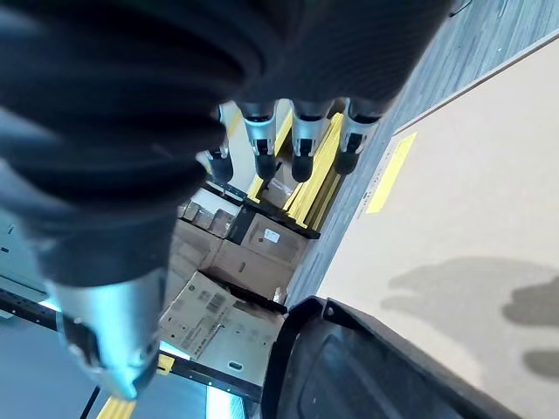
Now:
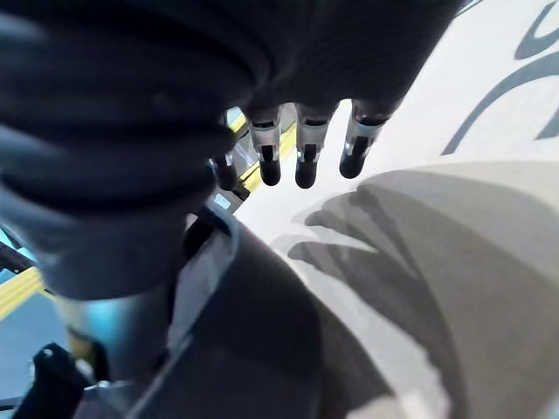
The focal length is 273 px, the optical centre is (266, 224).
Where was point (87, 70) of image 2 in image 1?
on the gripper
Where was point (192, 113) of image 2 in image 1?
on the gripper
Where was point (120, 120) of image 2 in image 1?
on the gripper
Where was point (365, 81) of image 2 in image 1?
on the gripper
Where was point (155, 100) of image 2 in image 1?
on the gripper
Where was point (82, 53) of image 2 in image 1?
on the gripper
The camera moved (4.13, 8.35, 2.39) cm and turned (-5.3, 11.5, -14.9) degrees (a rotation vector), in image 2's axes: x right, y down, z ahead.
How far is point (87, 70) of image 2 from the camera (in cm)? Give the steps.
In image 1: it moves with the camera, so can't triangulate
Depth by eye ≈ 4.5 cm
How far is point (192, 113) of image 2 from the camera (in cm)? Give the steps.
In image 1: it moves with the camera, so can't triangulate
Depth by eye ≈ 5.8 cm
